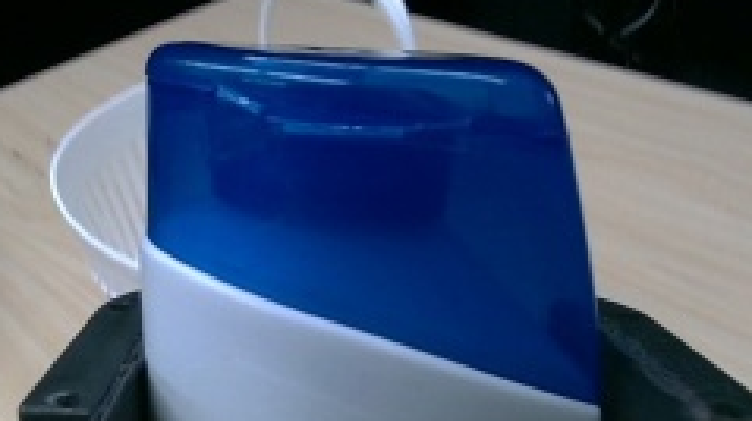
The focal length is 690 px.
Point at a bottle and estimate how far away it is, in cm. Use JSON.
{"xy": [369, 293], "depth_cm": 7.2}
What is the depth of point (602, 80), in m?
0.46
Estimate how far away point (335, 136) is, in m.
0.07
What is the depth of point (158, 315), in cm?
7.8
